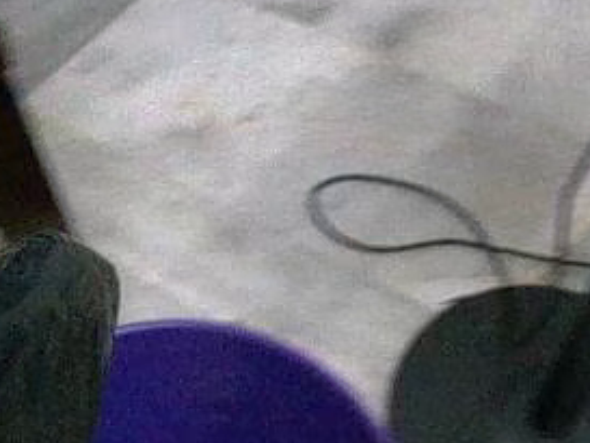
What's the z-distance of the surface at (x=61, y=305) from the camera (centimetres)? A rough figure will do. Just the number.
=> 9
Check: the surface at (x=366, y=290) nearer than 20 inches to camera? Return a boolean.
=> false
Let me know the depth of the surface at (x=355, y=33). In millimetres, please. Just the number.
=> 1121
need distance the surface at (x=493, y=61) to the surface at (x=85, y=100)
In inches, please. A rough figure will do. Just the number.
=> 20
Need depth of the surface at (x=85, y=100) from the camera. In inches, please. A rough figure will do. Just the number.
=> 42
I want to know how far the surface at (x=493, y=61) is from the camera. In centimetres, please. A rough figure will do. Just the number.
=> 109
